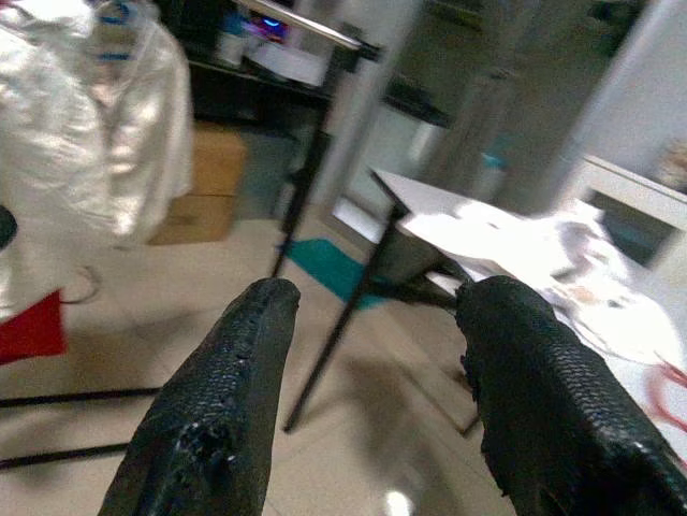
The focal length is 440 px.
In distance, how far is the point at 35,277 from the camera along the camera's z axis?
0.631m

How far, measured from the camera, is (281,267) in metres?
0.943

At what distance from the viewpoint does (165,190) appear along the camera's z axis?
2.809ft

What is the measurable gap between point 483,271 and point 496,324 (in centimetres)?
51.1

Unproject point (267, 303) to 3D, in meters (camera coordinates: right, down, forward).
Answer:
(-0.014, 0.010, 0.084)

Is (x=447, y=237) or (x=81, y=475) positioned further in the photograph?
(x=81, y=475)

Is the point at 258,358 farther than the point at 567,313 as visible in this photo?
No

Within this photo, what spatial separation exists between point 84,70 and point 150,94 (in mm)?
125

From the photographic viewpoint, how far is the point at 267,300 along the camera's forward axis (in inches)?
3.37

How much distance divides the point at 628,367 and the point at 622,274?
155 millimetres

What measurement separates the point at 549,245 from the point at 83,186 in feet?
2.159

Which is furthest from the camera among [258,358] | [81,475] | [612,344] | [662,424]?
[81,475]

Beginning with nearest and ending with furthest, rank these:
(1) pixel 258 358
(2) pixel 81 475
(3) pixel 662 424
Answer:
(1) pixel 258 358 < (3) pixel 662 424 < (2) pixel 81 475

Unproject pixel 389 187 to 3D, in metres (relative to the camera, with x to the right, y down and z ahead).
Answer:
(0.085, -0.114, 0.789)

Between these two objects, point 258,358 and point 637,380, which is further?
point 637,380

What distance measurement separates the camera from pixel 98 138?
1.984 ft

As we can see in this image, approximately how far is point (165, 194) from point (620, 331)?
798 mm

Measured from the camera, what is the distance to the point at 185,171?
92.9 cm

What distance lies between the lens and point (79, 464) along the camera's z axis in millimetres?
902

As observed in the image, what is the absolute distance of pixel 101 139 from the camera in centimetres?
61.6

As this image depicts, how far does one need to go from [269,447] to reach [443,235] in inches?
21.89

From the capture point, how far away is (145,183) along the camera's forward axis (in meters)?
0.777

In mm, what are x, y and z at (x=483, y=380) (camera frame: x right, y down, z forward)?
(29, 26, 88)
